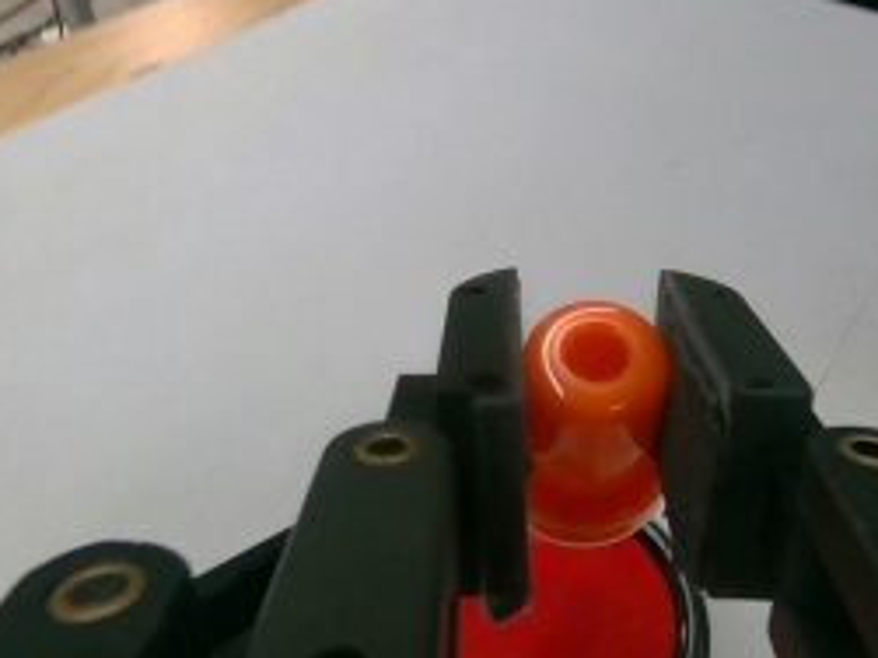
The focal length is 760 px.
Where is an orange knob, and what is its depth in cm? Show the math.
Location: (592, 348)
Edges: (596, 302), (596, 544)
Apparent size = 544 - 302 = 242 px
Actual size ≈ 3.3 cm
Depth = focal length × actual size / apparent size = 760 × 3.3 / 242 = 10.4 cm
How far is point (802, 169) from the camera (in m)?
0.291
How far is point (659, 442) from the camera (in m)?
0.100
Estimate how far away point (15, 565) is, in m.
0.168
